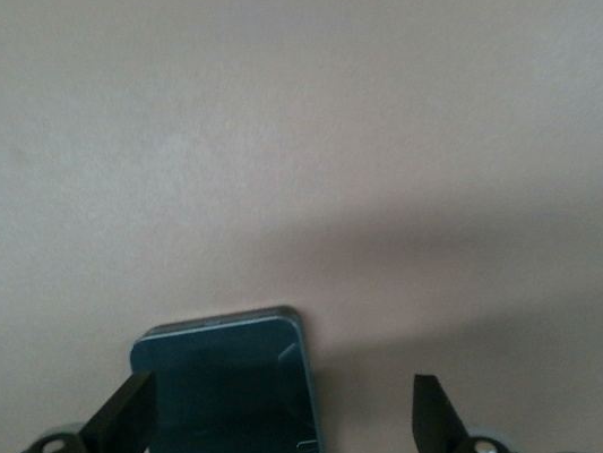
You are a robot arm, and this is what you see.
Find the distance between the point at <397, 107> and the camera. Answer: 0.19 m
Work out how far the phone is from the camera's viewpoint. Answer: 0.18 m
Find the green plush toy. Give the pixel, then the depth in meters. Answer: not in this picture
